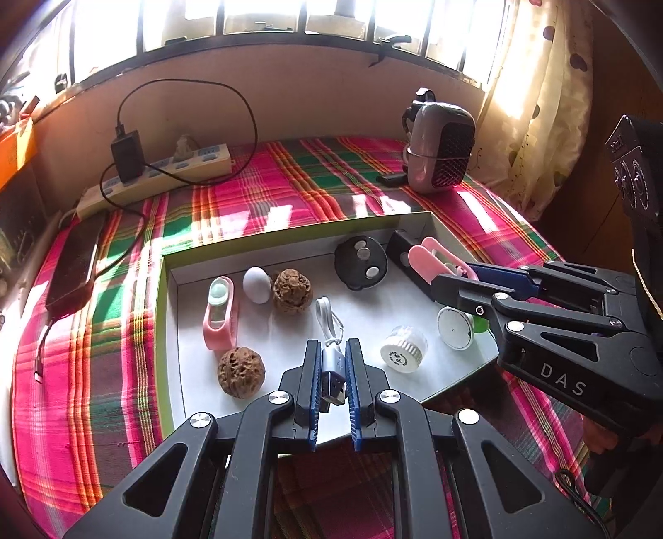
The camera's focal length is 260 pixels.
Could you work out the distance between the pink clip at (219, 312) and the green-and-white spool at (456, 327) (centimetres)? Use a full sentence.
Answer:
The pink clip and the green-and-white spool sit about 16.0 cm from each other.
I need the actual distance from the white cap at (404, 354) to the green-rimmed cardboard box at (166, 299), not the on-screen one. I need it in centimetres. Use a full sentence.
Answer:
The white cap and the green-rimmed cardboard box sit about 16.1 cm from each other.
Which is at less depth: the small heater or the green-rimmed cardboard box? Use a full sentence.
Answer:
Measured from the camera, the closer of the small heater and the green-rimmed cardboard box is the green-rimmed cardboard box.
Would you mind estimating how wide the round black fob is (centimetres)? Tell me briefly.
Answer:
The round black fob measures 4.1 cm across.
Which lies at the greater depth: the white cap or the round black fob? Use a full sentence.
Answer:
Between the white cap and the round black fob, the more distant from the lens is the round black fob.
